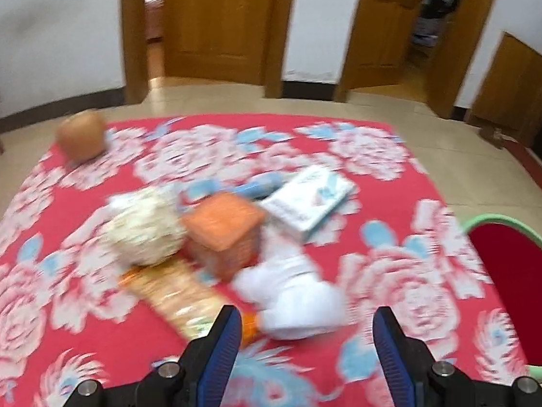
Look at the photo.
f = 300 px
camera depth of the orange box:
0.20 meters.
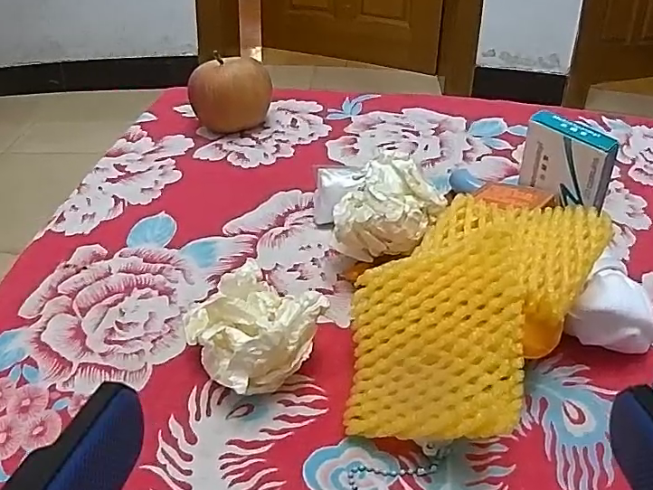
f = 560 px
camera depth of the white tissue at <253, 333>:
0.22 meters.
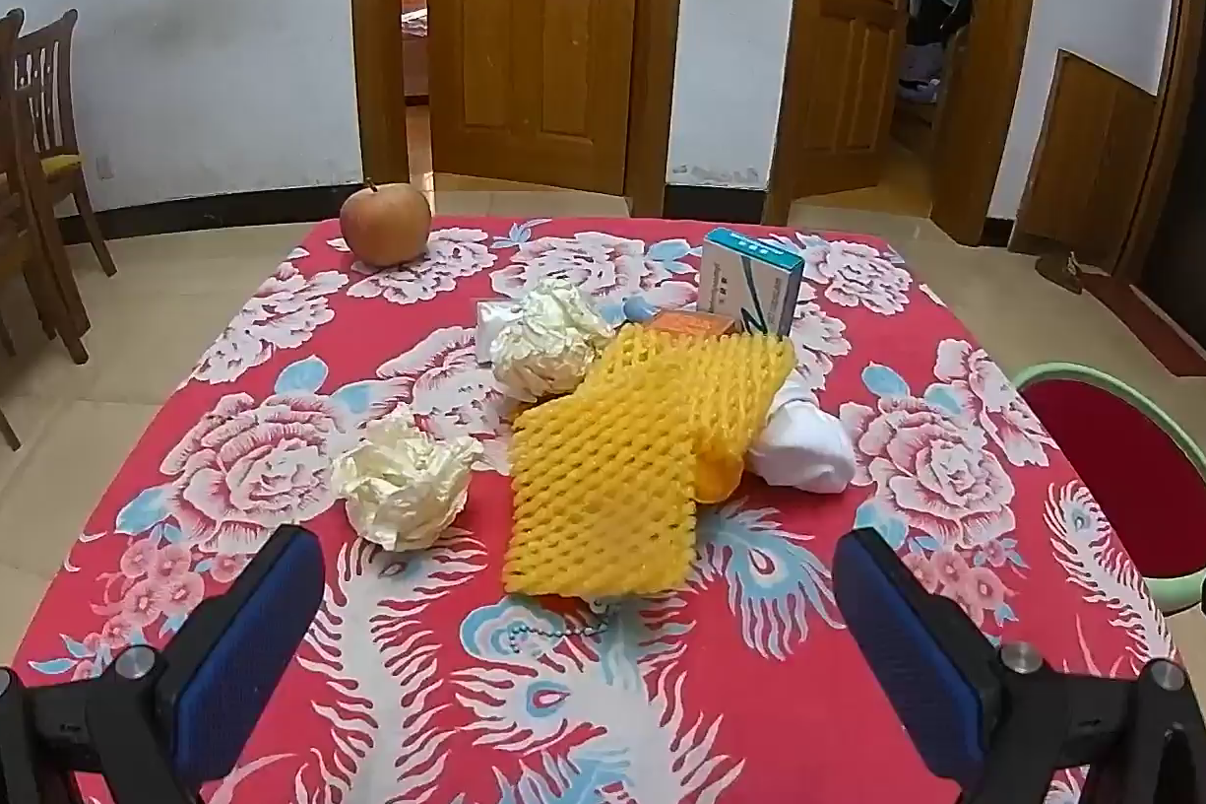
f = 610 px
camera depth of the apple:
0.42 meters.
